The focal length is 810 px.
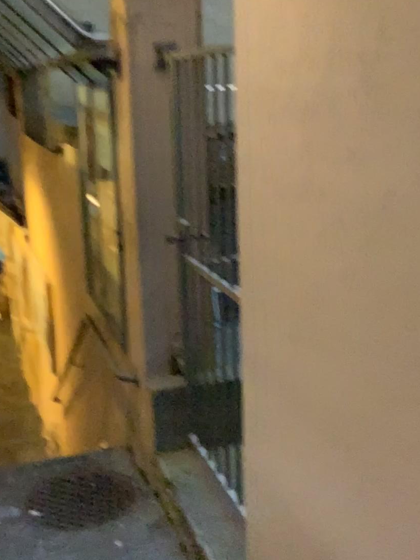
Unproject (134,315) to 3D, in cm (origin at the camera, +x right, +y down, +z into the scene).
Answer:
(-34, 16, 369)

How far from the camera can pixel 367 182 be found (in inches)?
60.5

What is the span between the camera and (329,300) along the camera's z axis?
5.76 feet

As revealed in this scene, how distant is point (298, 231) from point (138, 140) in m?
1.83

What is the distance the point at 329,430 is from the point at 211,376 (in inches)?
60.7

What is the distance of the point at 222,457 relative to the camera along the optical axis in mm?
3556

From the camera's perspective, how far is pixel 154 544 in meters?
3.24

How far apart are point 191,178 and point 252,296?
1.33m

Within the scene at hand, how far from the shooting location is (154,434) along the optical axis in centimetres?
370

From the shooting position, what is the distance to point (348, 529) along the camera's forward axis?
178 cm

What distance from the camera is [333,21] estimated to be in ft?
5.23

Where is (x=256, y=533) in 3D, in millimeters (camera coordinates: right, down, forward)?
(131, 717, 2352)

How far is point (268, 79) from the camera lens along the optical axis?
1.92 meters

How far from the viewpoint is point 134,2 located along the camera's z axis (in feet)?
11.4

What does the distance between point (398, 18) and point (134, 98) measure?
2306 millimetres

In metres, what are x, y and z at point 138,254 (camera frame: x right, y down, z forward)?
(-0.32, -0.11, 3.62)
